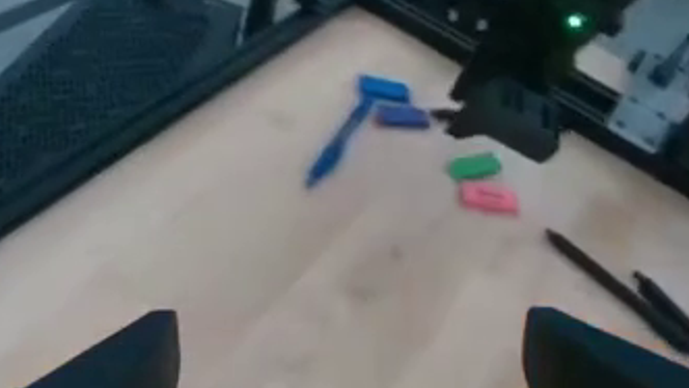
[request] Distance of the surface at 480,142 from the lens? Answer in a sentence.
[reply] The surface at 480,142 sits 61.8 centimetres from the camera.
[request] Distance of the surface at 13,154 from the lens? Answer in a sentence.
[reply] The surface at 13,154 sits 81.3 centimetres from the camera.
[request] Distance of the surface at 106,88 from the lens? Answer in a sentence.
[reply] The surface at 106,88 sits 93.9 centimetres from the camera.
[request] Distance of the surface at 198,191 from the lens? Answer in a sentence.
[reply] The surface at 198,191 sits 48.7 centimetres from the camera.
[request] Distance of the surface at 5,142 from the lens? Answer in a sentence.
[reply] The surface at 5,142 sits 82.5 centimetres from the camera.
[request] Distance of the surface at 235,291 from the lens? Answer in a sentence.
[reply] The surface at 235,291 sits 43.7 centimetres from the camera.
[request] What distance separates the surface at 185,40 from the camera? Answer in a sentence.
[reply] The surface at 185,40 is at a depth of 106.1 centimetres.
